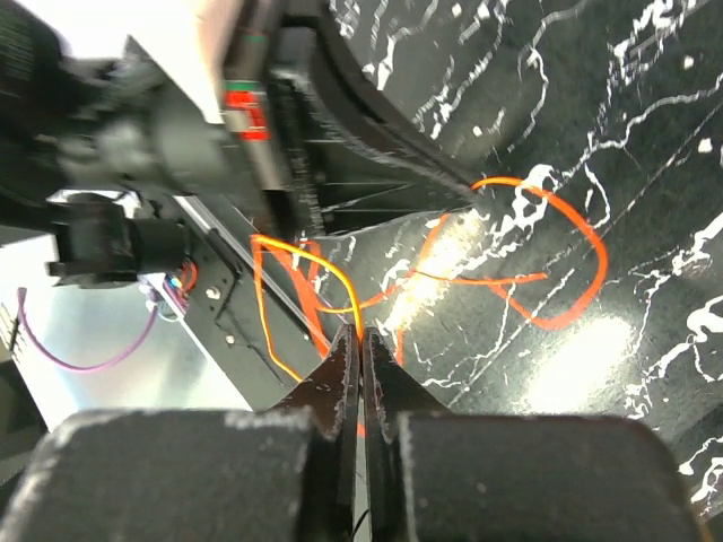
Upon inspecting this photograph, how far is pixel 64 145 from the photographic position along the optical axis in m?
0.174

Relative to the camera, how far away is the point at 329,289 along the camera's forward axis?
0.409m

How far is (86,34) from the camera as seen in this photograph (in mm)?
580

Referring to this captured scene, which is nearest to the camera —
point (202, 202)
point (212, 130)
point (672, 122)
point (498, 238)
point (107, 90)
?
point (212, 130)

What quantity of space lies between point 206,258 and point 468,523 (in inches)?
19.63

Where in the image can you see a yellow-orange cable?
[322,262]

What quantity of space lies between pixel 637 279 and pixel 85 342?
74.3 centimetres

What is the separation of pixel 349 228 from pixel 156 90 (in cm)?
10.2

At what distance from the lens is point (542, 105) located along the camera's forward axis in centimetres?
29.4

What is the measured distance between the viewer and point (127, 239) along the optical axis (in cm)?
43.0

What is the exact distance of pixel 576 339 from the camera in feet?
0.968

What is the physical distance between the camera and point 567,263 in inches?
11.58

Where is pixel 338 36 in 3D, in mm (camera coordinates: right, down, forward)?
(-10, -90, 165)

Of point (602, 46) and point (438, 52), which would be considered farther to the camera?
point (438, 52)

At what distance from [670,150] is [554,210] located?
7.2cm

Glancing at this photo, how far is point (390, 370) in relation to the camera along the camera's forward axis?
10.1cm

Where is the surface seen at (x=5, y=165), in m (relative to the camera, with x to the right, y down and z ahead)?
(-0.131, -0.040, 0.159)

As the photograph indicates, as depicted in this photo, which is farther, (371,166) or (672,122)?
(672,122)
